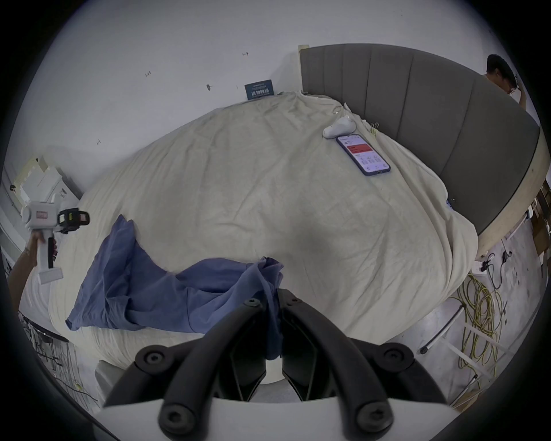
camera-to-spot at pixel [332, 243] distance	24.8 centimetres
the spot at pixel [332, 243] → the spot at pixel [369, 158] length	24.7 centimetres
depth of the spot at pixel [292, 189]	32.1 centimetres
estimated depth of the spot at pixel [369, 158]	33.5 centimetres
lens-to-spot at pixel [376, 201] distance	27.5 centimetres
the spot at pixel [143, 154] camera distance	68.9 centimetres
